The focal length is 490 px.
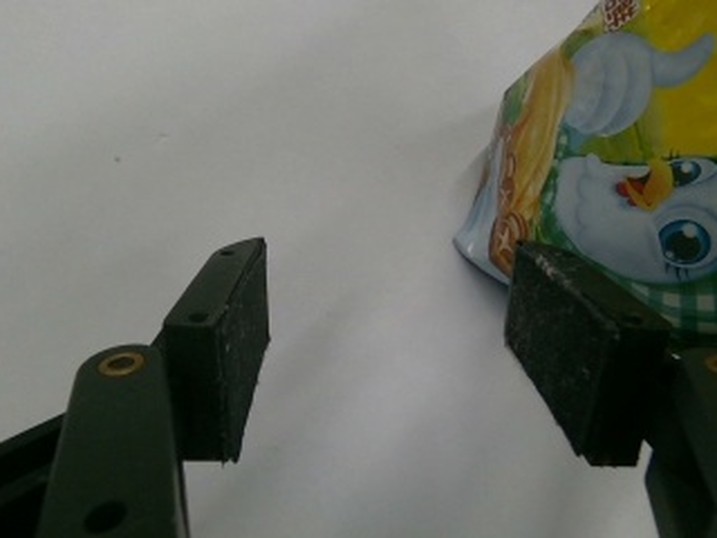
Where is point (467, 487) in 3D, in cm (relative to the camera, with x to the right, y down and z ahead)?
(3.3, 6.6, 14.7)

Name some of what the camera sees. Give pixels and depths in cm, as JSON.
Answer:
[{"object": "snack pouch", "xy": [653, 169], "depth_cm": 10.7}]

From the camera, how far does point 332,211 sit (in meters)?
0.175

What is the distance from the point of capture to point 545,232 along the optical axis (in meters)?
0.136

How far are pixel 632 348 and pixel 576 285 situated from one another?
0.015 m

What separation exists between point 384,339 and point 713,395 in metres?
0.103

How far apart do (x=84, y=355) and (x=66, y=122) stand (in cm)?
8.5

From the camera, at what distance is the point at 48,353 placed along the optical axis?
134mm

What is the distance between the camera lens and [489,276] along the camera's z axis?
179 mm

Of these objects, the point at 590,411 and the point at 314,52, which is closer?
the point at 590,411

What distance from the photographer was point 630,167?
11.2 centimetres

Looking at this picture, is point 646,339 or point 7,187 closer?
point 646,339

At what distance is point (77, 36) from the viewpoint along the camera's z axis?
0.592ft

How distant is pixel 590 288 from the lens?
0.277ft

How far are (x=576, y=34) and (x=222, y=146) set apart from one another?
0.119 metres

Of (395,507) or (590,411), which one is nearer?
(590,411)

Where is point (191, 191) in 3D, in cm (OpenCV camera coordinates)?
(-5.8, -2.7, 16.5)

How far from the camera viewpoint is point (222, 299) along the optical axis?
7.9 cm
